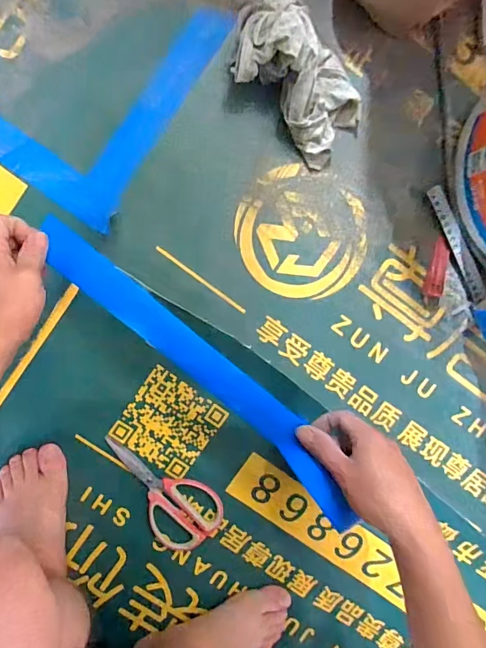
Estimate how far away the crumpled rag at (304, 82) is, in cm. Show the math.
Edges: (246, 5), (354, 131)
Actual size ≈ 18.4 cm
Apparent size = sqrt((354 - 246)^2 + (131 - 5)^2) = 166 px
Focal length ≈ 420 px
Depth = focal length * actual size / apparent size = 420 * 18.4 / 166 = 46.6 cm
